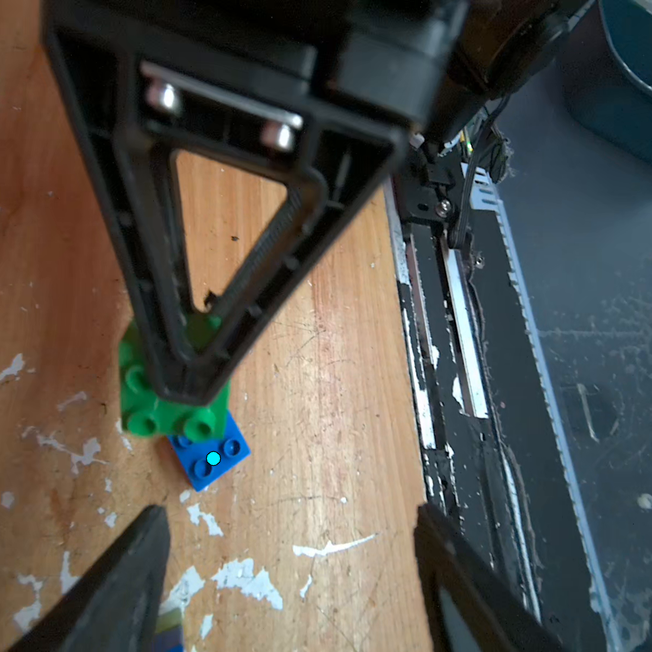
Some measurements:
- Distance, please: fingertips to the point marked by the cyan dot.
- 9.7 centimeters.
